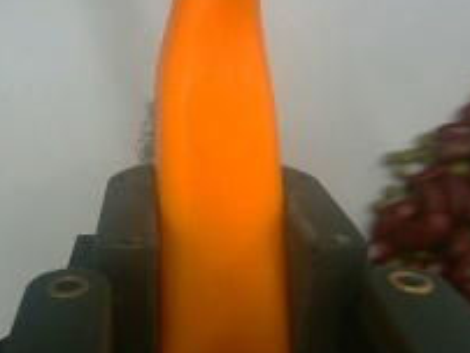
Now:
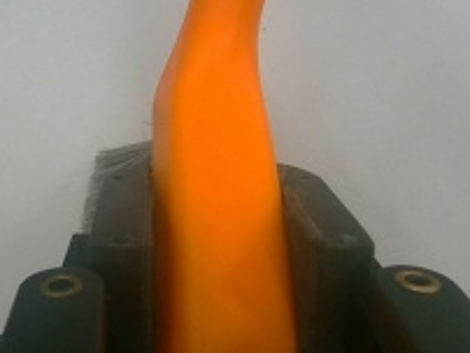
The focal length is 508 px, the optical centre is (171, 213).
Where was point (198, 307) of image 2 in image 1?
moved
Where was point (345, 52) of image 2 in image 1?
out of view
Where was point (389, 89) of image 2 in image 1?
out of view
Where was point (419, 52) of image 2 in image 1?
out of view
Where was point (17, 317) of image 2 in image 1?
on the gripper
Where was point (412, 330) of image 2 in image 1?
on the gripper
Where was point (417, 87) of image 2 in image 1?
out of view
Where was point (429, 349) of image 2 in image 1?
on the gripper
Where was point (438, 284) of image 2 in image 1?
on the gripper
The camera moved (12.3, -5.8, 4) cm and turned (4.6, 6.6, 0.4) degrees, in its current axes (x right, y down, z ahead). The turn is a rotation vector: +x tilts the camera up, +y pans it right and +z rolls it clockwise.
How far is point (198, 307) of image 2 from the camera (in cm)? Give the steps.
Match in image 1: it moved, so can't triangulate
Depth: about 8.0 cm
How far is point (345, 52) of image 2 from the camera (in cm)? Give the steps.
Match in image 1: out of view, so can't triangulate
Depth: about 17.7 cm
